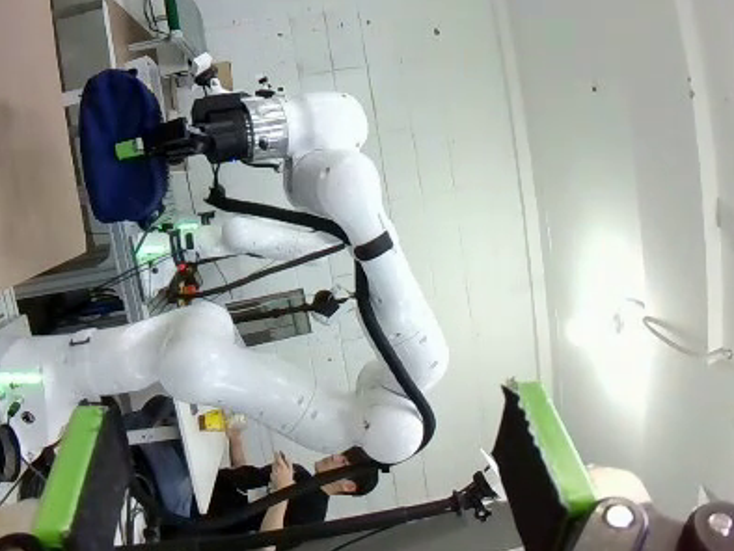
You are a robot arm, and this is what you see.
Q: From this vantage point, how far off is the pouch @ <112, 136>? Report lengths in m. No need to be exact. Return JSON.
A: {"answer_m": 0.8}
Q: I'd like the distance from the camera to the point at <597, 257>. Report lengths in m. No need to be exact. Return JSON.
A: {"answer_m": 3.2}
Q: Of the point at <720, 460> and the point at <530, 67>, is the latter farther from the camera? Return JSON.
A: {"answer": true}
